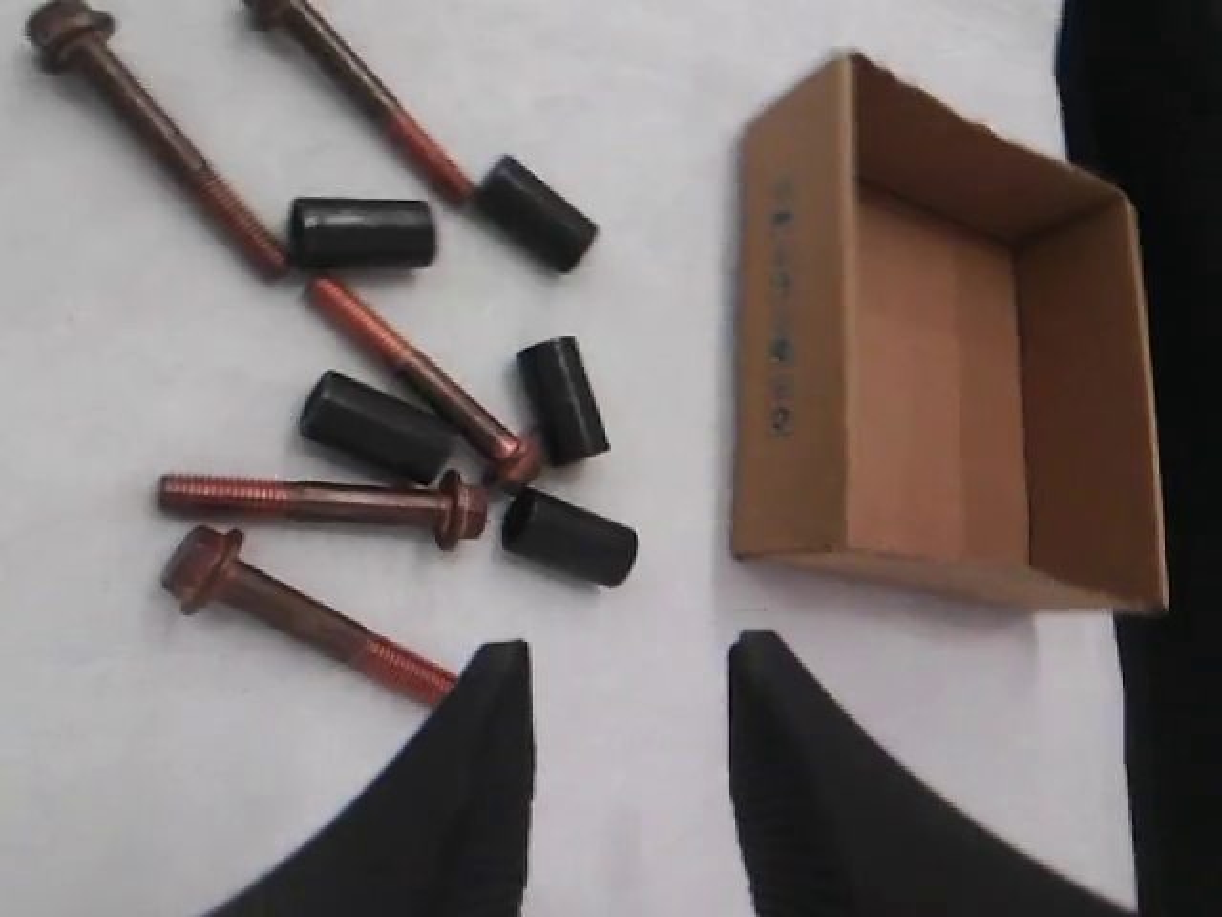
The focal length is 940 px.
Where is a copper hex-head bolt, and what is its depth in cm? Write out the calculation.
Pixel: (516, 457)
Endpoints: (330, 277), (533, 476)
Size in pixels = √((533 − 330)² + (476 − 277)²) = 284 px
Physical size ≈ 6.7 cm
Depth = focal length × physical size / size in pixels = 940 × 6.7 / 284 = 22.2 cm
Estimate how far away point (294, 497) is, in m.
0.206
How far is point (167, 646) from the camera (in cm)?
19.5
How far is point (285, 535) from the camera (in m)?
0.210
